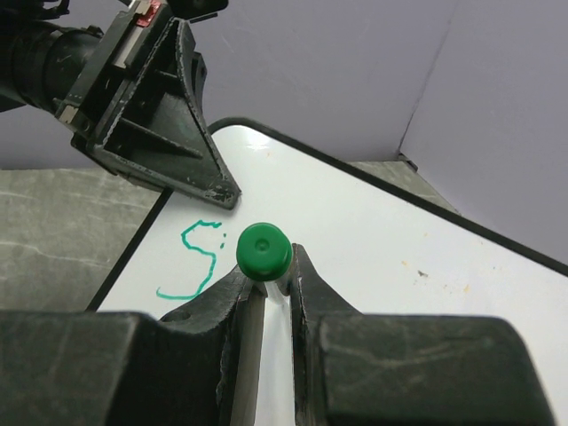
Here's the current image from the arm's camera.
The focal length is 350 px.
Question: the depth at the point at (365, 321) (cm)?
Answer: Approx. 3.4 cm

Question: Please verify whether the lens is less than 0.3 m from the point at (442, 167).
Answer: No

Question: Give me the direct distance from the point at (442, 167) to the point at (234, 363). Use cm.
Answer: Approx. 64.0 cm

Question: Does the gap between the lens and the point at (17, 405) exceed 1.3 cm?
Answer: Yes

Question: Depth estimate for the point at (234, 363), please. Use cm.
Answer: Approx. 7.1 cm

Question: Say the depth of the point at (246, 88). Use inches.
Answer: Approx. 21.4 in

